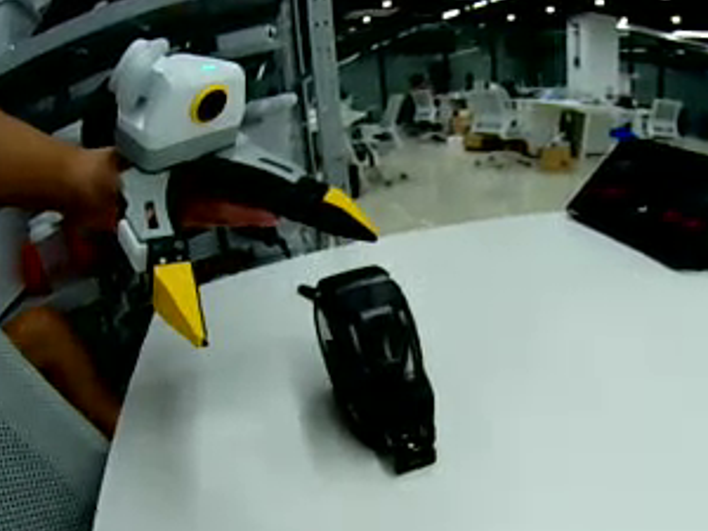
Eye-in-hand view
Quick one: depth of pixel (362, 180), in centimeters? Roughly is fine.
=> 423cm
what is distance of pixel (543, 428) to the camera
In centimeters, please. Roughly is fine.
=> 25cm
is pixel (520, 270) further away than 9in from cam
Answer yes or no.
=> yes
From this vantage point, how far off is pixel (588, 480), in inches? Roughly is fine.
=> 8in
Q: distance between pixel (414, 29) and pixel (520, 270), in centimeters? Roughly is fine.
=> 587cm
